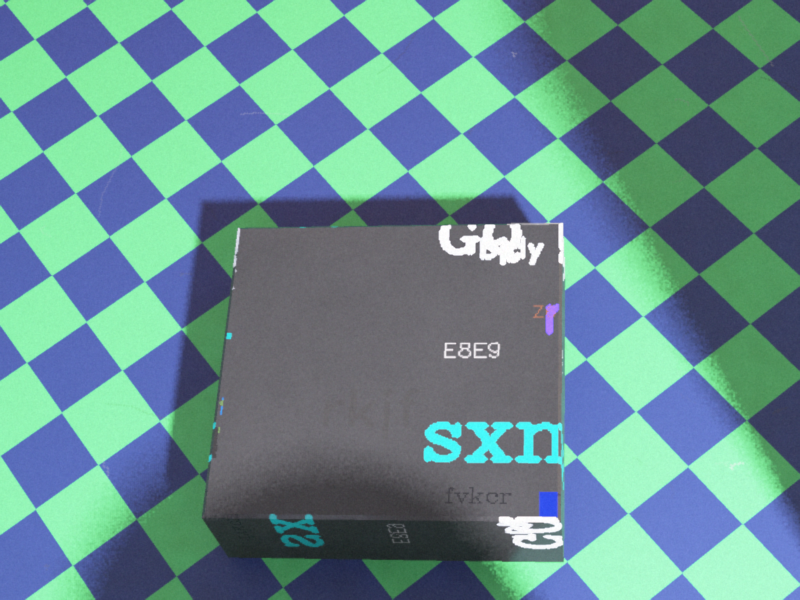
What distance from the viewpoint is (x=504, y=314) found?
1.163ft

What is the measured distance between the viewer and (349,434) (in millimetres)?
344

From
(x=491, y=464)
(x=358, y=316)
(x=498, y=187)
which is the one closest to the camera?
(x=491, y=464)

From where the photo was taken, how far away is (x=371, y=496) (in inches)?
13.24

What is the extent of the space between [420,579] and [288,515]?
0.132 feet

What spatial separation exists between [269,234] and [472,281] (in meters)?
0.054

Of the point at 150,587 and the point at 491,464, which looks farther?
the point at 150,587

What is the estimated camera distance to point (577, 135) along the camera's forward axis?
1.351ft

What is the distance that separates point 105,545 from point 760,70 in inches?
8.63

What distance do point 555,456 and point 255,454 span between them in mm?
69

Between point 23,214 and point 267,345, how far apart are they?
10.4 cm

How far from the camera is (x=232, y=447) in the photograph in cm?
34.6

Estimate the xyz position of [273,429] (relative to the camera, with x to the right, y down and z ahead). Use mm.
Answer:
(-30, 30, 347)

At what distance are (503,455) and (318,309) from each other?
6.0 cm

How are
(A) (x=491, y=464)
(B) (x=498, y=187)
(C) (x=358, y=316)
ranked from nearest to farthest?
(A) (x=491, y=464), (C) (x=358, y=316), (B) (x=498, y=187)

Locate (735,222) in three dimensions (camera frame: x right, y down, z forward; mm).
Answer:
(89, -20, 393)

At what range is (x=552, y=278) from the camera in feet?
1.173

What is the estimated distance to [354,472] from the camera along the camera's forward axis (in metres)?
0.340

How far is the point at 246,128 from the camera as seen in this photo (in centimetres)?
42.7

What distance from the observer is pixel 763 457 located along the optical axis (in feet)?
1.182

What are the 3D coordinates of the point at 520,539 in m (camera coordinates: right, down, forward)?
(0.028, 0.055, 0.340)

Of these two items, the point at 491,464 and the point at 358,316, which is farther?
the point at 358,316
